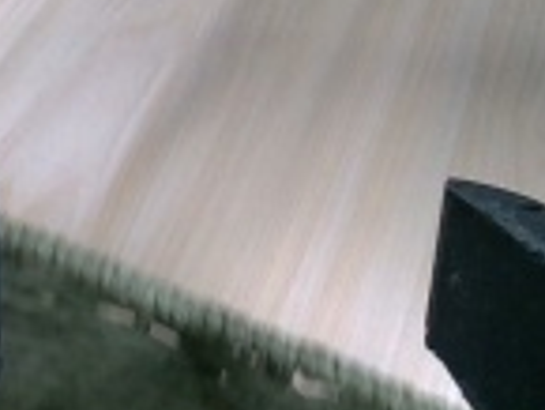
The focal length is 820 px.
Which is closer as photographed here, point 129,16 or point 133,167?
point 133,167

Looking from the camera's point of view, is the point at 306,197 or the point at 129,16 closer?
the point at 306,197

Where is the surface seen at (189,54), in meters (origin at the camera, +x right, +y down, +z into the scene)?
(-0.036, -0.064, 0.346)

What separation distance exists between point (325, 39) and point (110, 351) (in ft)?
0.766

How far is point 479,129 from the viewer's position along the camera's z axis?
1.170ft

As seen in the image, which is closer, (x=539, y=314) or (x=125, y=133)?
(x=539, y=314)

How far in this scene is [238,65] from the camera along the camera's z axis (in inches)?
13.71

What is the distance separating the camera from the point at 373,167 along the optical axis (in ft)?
1.099

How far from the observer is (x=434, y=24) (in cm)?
38.6

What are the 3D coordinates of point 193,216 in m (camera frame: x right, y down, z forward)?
(-0.030, 0.004, 0.305)

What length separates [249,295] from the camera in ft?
0.960

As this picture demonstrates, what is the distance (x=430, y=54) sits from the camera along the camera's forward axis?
37.6cm

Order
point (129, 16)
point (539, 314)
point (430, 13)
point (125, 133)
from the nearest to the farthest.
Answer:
point (539, 314), point (125, 133), point (129, 16), point (430, 13)

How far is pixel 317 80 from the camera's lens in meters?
0.353

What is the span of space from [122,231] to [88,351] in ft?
0.421

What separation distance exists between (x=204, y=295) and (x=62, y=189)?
67mm

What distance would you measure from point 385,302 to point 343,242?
0.088 feet

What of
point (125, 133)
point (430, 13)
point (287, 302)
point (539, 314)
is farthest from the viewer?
point (430, 13)

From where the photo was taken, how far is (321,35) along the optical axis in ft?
1.207

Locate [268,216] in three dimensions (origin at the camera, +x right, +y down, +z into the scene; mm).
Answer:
(-2, 4, 312)

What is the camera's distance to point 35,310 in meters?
0.164

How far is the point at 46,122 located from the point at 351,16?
14.9cm

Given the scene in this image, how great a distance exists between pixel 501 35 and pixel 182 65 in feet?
0.494
